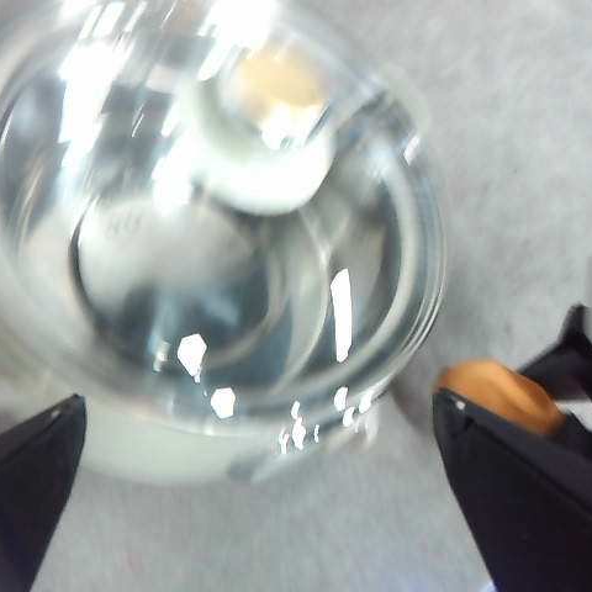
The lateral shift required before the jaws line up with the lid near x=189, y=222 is 5 cm left.
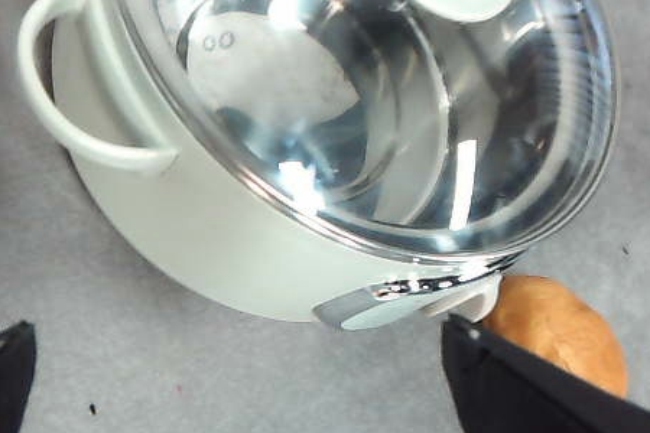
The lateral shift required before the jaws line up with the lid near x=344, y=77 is 7 cm right.
